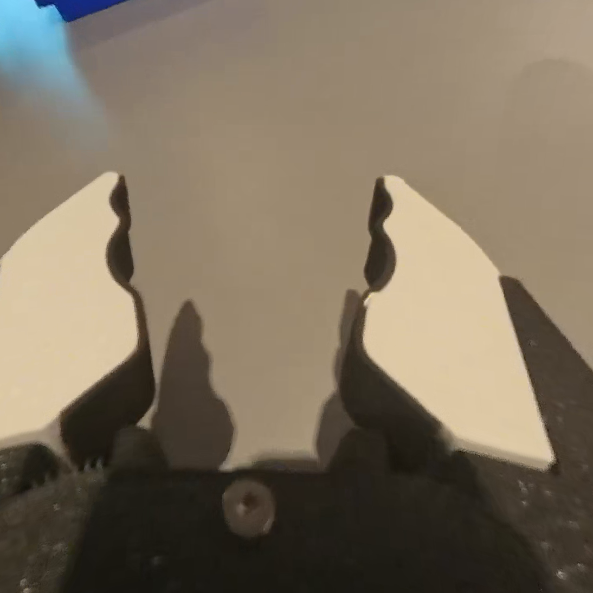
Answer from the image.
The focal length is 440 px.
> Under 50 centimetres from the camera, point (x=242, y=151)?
yes
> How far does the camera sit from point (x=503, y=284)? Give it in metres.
0.09
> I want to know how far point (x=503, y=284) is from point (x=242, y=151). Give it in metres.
0.25
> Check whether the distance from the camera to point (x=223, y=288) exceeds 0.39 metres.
no
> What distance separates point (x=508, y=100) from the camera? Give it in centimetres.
29
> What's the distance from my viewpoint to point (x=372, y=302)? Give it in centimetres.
9
